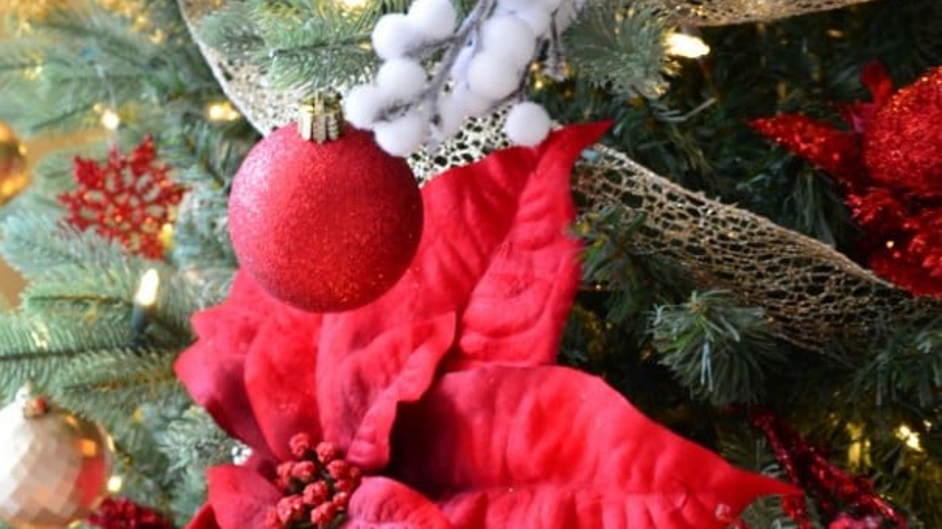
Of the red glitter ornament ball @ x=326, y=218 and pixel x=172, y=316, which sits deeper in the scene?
pixel x=172, y=316
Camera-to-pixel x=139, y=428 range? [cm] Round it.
103cm
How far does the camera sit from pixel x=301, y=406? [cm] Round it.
71cm
